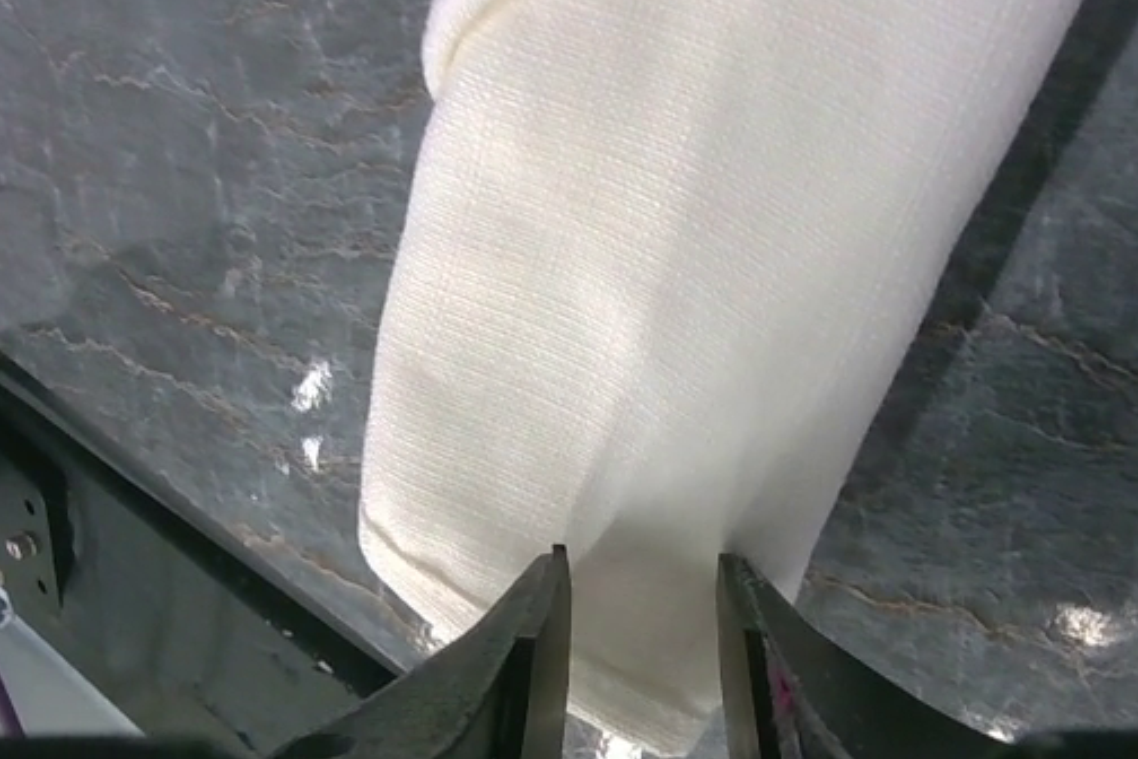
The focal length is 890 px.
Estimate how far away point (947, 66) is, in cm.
11.1
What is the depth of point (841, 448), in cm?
14.2
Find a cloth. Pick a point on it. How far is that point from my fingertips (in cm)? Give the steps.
Where the fingertips would meet: at (643, 577), depth ≈ 14.9 cm
Cloth: at (721, 129), depth ≈ 12.6 cm
Forward = object depth − fingertip depth = 12.6 − 14.9 = -2.3 cm
Right of the fingertips ≈ 1.1 cm
Down from the fingertips ≈ -6.7 cm
Distance = √(forward² + right² + down²) = √((-2.3)² + 1.1² + (-6.7)²) = 7.2 cm
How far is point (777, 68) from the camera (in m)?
0.12
